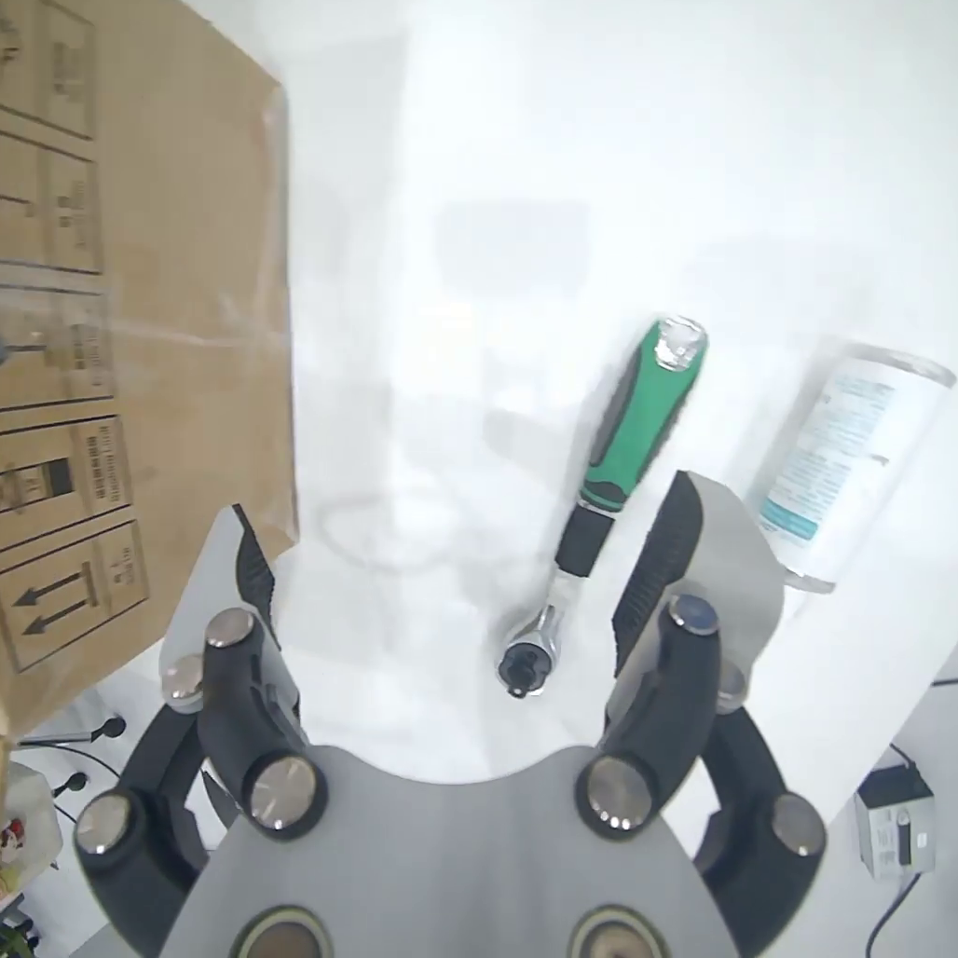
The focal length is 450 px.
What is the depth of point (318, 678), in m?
0.30
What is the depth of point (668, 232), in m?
0.19
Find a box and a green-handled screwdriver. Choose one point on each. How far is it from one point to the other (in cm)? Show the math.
Box: at (90, 269), depth ≈ 13.1 cm
Green-handled screwdriver: at (662, 372), depth ≈ 18.6 cm
Offset in the image plane ≈ 20.0 cm
Depth offset = 18.6 − 13.1 = 5.5 cm
Straight-line distance = √(offset in the image plane² + depth offset²) = √(20.0² + 5.5²) = 20.7 cm
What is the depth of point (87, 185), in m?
0.12
